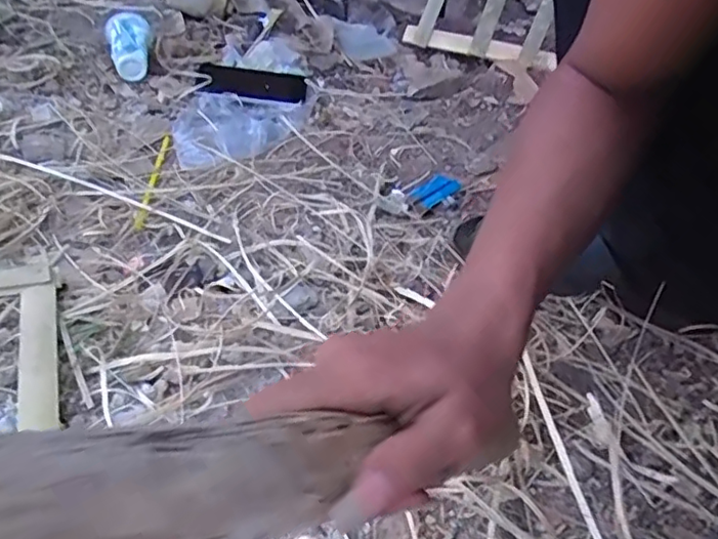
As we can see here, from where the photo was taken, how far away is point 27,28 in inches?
38.17

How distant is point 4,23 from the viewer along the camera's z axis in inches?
38.02

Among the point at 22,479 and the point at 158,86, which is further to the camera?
the point at 158,86

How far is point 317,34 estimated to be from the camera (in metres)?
1.087

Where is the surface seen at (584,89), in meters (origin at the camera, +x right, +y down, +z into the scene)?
(0.138, -0.110, 0.387)

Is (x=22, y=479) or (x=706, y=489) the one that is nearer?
(x=22, y=479)

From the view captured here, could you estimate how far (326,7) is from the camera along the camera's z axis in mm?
1301

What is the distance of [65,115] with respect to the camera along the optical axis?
773 mm

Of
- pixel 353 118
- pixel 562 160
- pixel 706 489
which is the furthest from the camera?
pixel 353 118

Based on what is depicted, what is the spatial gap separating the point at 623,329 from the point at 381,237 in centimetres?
24.6

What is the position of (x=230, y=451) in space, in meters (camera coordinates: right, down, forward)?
(-0.037, 0.053, 0.176)

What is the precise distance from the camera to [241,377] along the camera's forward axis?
0.499 m

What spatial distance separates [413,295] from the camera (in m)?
0.586

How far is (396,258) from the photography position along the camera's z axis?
62.9cm

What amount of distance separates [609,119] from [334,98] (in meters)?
0.585

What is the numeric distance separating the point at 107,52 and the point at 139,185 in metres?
0.343

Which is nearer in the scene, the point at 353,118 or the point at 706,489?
the point at 706,489

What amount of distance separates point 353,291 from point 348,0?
934 millimetres

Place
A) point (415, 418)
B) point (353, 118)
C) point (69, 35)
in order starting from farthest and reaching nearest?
point (69, 35) > point (353, 118) > point (415, 418)

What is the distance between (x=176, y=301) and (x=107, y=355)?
8.1cm

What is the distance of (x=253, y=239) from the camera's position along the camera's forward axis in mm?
625

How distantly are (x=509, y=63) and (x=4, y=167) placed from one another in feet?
2.430

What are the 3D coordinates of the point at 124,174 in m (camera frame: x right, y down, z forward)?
(-0.276, -0.111, 0.702)
